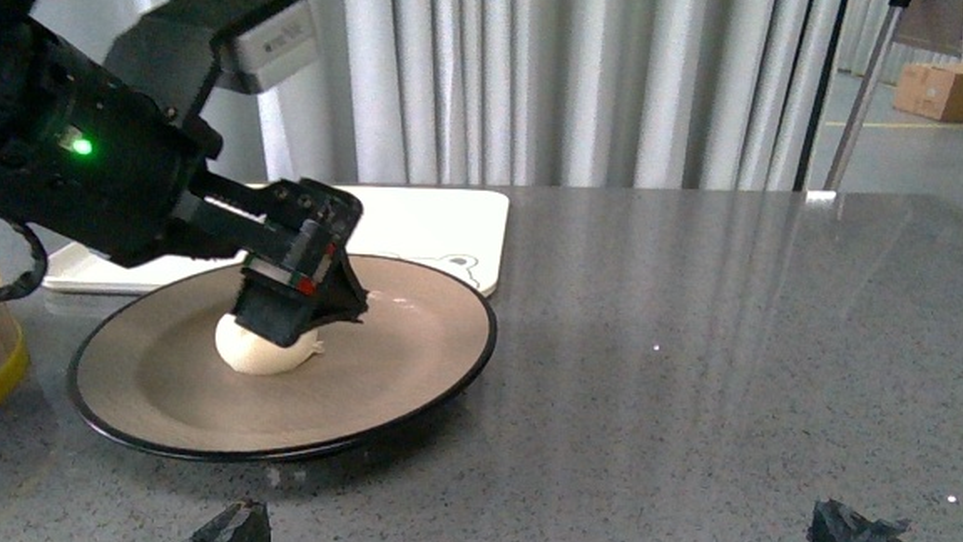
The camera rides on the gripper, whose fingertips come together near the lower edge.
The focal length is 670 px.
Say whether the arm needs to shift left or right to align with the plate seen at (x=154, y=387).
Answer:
Left
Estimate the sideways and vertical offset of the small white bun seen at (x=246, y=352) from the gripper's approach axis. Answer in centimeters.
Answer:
Left 13.2 cm; down 10.4 cm
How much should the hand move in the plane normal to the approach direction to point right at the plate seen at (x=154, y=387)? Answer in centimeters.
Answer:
Left 17.5 cm; down 11.2 cm
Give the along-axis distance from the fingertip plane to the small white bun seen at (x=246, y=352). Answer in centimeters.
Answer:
24.4 cm
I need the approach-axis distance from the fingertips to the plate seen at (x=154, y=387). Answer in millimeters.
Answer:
220 mm
